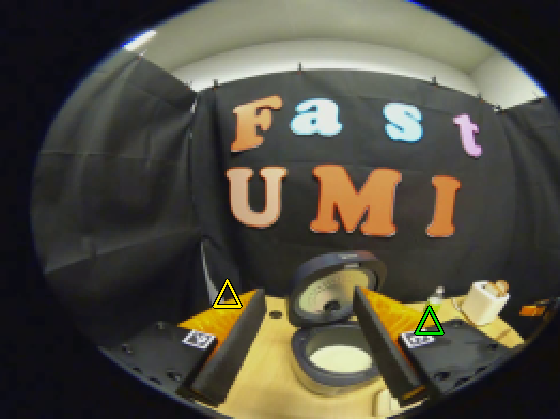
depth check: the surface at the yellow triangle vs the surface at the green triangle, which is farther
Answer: My answer is the surface at the yellow triangle.
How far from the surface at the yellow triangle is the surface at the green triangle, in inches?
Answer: Close to 48.4 in.
